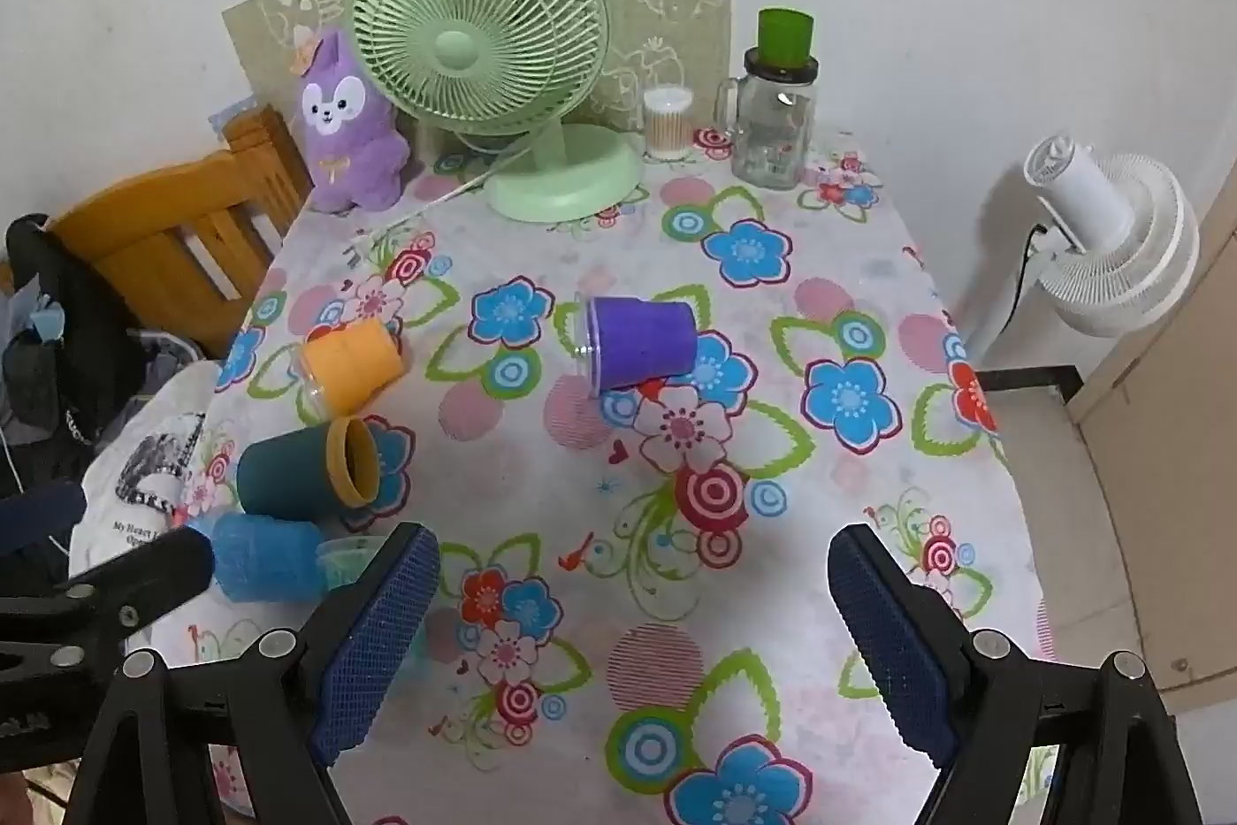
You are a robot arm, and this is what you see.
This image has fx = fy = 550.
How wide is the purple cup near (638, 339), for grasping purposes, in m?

approx. 0.078 m

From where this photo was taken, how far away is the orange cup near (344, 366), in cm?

approx. 37.4 cm

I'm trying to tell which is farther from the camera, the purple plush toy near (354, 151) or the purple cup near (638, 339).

the purple plush toy

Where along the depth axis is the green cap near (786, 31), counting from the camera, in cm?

approx. 40.5 cm

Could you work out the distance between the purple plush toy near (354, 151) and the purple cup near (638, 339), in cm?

approx. 41.1 cm

